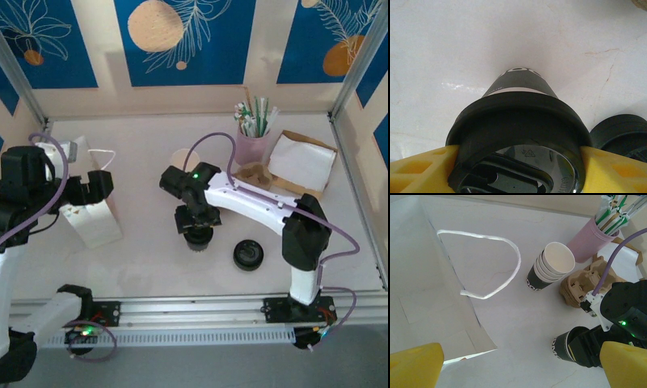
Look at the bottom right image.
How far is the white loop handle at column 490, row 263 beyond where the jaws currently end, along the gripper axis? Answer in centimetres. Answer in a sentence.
In the pointing direction, the distance still to close between the jaws and the white loop handle at column 490, row 263 is 42 cm.
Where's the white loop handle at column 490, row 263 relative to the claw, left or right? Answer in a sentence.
From the hand's current position, the white loop handle at column 490, row 263 is to the left.
